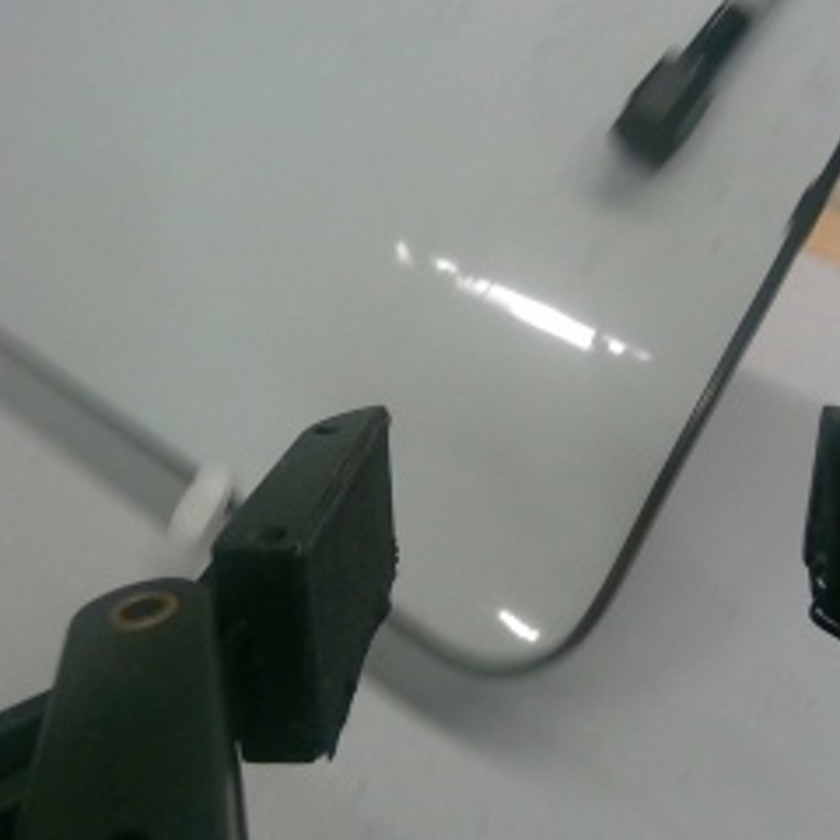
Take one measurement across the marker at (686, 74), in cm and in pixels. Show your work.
Actual size ≈ 1.5 cm
Endpoints: (663, 57), (708, 90)
Apparent size = √((708 − 663)² + (90 − 57)²) = 56 px
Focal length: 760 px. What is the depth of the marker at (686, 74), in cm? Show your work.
Depth = focal length × actual size ÷ apparent size = 760 × 1.5 ÷ 56 = 20.4 cm
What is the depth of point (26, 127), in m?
0.28
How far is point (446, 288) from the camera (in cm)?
21.5
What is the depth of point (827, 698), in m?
0.23
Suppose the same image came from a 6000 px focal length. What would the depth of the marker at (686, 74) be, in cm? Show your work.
Depth = focal length × actual size ÷ apparent size = 6000 × 1.5 ÷ 56 = 160.7 cm
